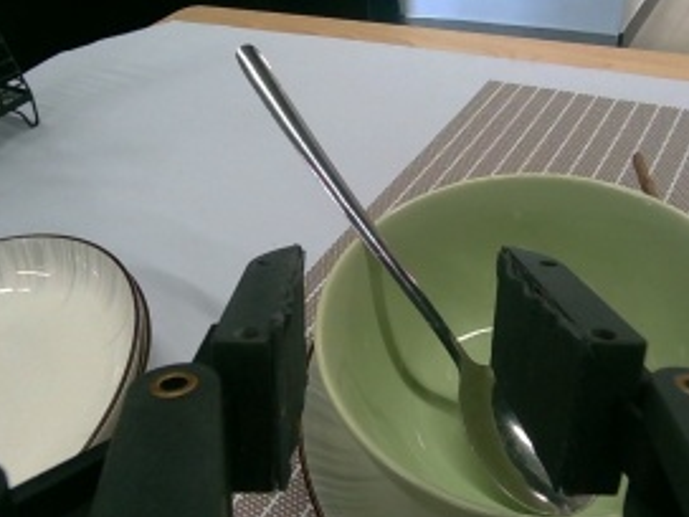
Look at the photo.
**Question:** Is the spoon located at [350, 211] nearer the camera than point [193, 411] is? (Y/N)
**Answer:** N

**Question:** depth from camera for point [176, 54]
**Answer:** In this image, the depth of point [176, 54] is roughly 54.0cm.

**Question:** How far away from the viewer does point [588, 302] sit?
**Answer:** From the lens, point [588, 302] is about 7.9cm away.

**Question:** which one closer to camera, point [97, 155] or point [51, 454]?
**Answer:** In the depth comparison of point [97, 155] and point [51, 454], the closer one is point [51, 454].

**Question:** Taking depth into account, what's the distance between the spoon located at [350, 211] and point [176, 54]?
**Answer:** The 3D distance between the spoon located at [350, 211] and point [176, 54] comes to 43.2cm.

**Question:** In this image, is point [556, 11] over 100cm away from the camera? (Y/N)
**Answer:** Y

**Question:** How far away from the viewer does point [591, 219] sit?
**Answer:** Looking through the camera, point [591, 219] is about 18.6cm away.

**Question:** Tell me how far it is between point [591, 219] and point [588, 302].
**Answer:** The actual distance between point [591, 219] and point [588, 302] is close to 12.0cm.

